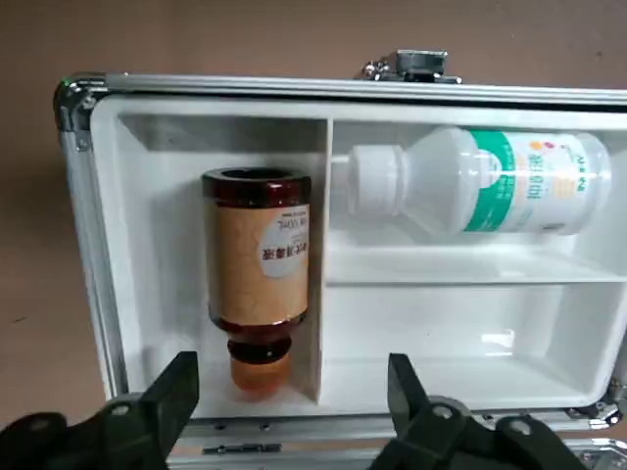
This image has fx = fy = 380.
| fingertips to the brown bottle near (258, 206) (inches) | 2.6 |
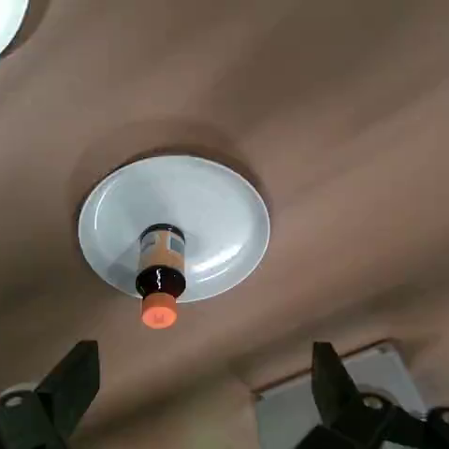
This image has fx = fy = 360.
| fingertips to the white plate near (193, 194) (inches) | 8.1 |
